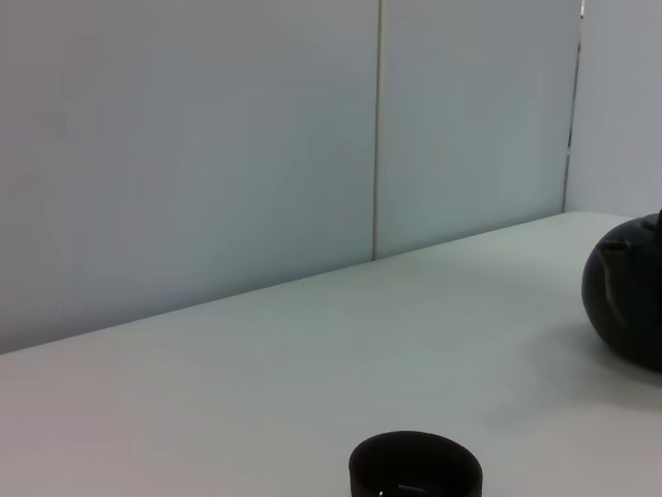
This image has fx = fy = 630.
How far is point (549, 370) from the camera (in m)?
0.40
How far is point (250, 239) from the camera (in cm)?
55.1
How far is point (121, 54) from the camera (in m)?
0.44
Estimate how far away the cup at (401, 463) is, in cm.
25.2
